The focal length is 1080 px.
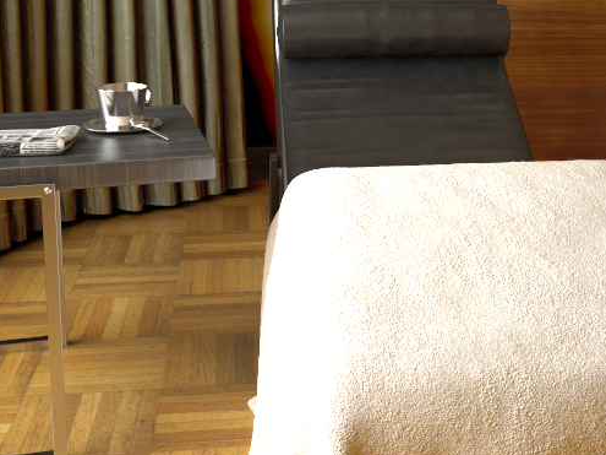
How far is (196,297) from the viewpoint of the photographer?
8.89 feet

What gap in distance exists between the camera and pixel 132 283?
9.23 feet

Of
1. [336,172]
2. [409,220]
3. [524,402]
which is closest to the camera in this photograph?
[524,402]

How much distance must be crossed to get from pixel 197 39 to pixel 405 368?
87.3 inches

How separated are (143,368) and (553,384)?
114 centimetres

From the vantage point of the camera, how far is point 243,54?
375 centimetres

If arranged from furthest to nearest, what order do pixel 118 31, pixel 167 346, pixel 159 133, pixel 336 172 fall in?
pixel 118 31
pixel 167 346
pixel 159 133
pixel 336 172

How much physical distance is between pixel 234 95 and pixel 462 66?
42.6 inches

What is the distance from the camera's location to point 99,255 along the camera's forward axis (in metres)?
3.04

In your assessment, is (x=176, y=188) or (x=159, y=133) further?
(x=176, y=188)

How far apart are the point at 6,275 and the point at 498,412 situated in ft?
6.00

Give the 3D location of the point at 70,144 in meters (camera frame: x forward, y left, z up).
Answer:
(1.93, 0.41, 0.15)

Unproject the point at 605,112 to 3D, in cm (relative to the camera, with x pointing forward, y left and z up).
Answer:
(344, -98, 37)

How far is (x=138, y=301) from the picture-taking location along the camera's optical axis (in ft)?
8.84

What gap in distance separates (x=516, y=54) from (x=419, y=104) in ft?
3.10

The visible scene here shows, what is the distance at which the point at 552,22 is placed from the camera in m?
3.34

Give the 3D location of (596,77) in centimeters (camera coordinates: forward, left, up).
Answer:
(340, -95, 48)

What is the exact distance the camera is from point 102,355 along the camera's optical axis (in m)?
2.39

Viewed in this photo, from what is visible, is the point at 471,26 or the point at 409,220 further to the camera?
the point at 471,26

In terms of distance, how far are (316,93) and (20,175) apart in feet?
3.03

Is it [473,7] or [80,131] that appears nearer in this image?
[80,131]

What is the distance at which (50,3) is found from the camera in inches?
122

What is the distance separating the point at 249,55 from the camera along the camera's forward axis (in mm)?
3755
